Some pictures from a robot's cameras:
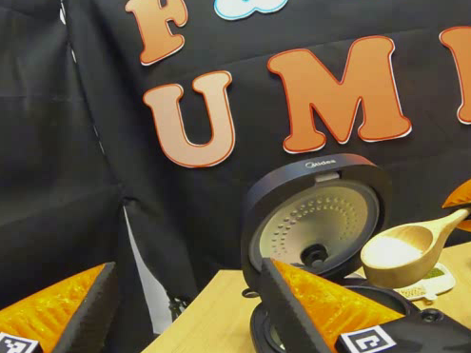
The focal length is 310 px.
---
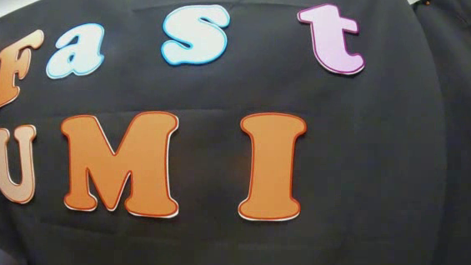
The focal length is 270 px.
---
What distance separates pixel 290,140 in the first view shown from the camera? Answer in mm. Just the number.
845
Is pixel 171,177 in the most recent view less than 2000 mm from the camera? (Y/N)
Y.
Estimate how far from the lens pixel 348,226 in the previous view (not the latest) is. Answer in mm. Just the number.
440
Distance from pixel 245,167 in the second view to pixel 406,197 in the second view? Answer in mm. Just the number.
494
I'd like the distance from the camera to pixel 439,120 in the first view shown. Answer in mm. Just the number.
689
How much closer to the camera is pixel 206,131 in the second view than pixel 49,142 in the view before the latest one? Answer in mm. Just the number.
161
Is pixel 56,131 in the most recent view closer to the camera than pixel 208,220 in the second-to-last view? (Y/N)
Y.
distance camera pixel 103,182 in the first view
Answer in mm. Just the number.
1062
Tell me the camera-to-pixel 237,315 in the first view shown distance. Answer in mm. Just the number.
668
